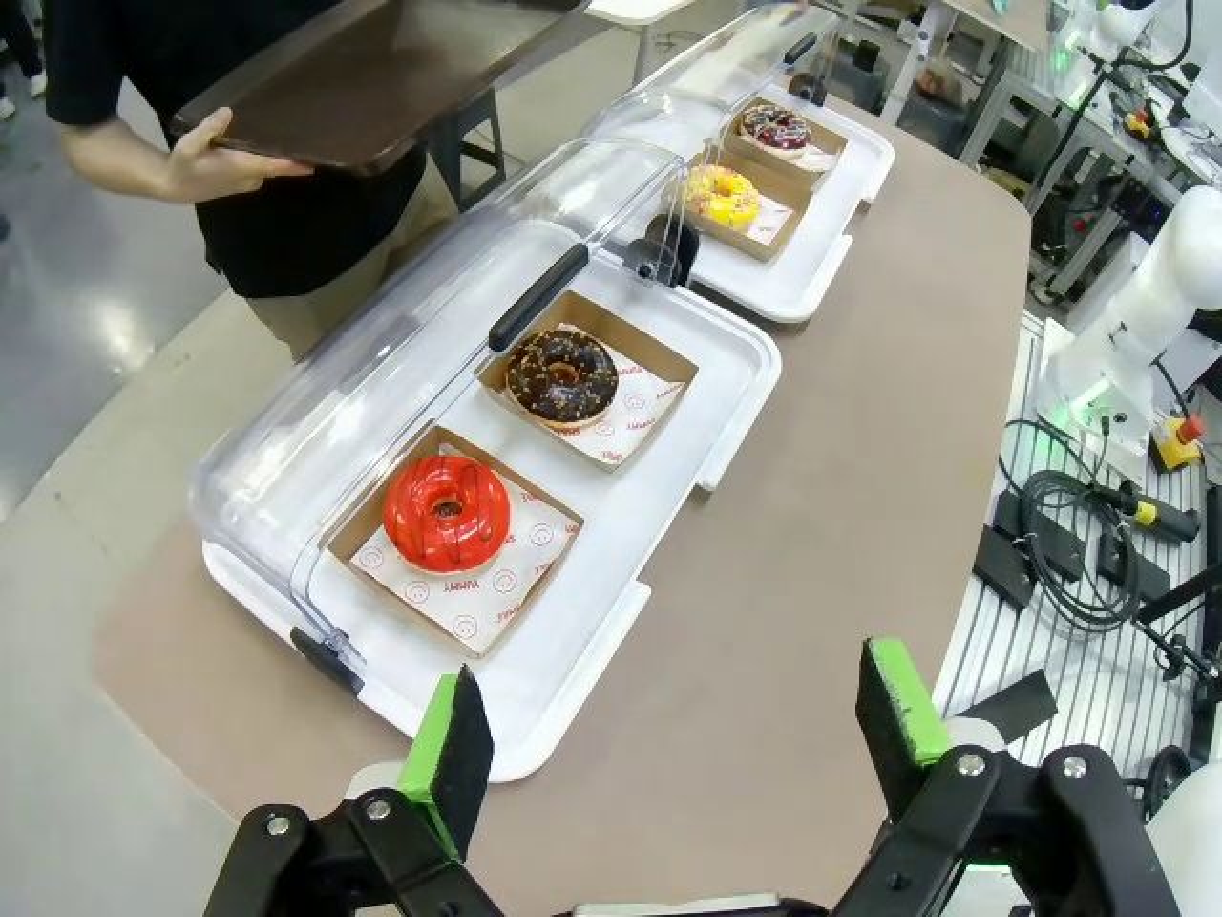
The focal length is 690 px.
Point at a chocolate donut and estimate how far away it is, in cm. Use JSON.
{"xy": [562, 377], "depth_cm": 56.8}
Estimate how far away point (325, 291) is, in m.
0.78
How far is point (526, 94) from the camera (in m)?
2.20
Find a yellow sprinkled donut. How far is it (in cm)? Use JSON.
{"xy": [722, 195], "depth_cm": 72.3}
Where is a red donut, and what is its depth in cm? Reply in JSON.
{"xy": [447, 505], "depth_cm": 50.2}
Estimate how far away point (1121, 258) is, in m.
1.84
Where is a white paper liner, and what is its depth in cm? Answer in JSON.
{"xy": [646, 396], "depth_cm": 59.3}
